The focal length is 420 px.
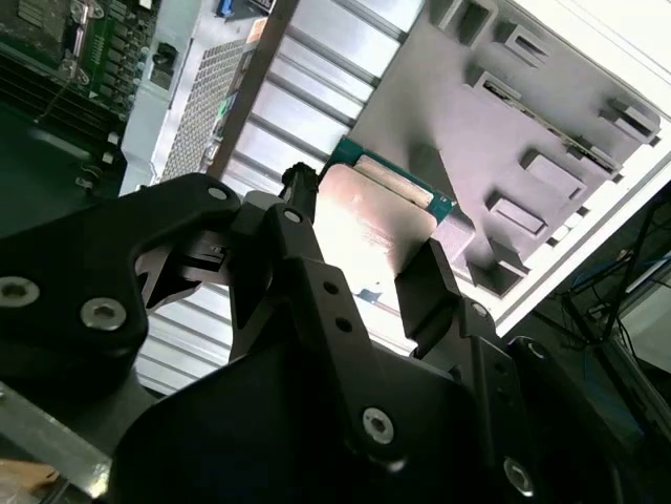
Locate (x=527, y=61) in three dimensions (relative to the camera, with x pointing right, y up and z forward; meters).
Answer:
(0.145, 0.140, 0.308)

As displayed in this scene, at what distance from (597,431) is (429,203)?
0.081 meters

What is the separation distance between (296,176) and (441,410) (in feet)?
0.292

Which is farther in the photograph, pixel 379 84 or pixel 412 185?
pixel 379 84

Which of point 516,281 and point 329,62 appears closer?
point 329,62

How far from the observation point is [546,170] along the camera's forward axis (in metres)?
0.356

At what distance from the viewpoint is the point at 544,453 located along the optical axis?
9.3 cm

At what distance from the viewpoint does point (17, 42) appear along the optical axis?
0.331 m

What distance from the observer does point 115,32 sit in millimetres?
323

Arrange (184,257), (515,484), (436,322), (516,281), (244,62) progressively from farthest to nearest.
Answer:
(516,281) → (244,62) → (436,322) → (184,257) → (515,484)

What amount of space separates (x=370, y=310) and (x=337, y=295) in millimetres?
394

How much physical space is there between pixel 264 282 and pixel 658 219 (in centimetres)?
152.4

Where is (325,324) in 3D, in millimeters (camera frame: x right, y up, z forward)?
(-2, -14, 77)

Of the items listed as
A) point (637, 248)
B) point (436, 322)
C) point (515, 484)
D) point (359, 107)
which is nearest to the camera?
point (515, 484)

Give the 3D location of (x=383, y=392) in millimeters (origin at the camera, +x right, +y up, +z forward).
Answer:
(8, -24, 70)

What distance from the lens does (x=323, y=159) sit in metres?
0.386

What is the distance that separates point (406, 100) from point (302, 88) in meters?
0.089

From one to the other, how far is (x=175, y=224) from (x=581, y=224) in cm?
41.4

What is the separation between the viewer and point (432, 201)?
0.144m

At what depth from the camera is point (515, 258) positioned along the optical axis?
397 mm

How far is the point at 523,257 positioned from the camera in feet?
1.367

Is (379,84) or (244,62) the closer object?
(244,62)

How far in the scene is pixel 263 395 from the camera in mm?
69
